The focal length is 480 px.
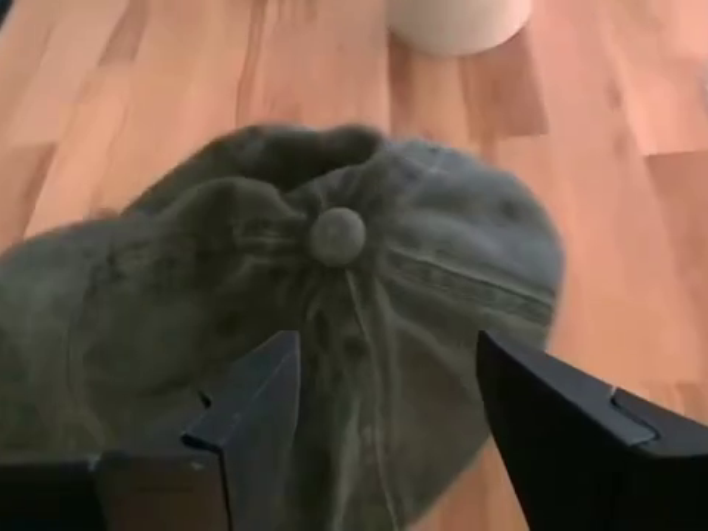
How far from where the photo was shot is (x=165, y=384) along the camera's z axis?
173 mm

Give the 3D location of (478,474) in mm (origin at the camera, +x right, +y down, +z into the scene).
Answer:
(50, 85, 192)

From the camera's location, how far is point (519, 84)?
0.282m

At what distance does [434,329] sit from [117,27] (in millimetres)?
355

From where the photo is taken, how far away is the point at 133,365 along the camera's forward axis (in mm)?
174

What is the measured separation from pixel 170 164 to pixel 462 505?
24.6 centimetres

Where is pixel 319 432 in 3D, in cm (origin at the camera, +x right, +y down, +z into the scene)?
(-1.2, 5.7, 16.3)

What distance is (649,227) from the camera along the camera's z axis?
23.1 cm

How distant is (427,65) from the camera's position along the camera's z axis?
30.0cm

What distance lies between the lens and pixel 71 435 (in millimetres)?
169

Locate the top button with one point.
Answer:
[338, 233]

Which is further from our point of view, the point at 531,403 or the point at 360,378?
the point at 360,378

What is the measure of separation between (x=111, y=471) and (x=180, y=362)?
14.9cm

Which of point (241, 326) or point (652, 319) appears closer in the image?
point (241, 326)

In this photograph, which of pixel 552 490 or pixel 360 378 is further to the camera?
pixel 360 378

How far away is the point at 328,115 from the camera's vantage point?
293 mm

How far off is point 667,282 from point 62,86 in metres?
0.402

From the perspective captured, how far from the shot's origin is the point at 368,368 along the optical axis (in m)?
0.166
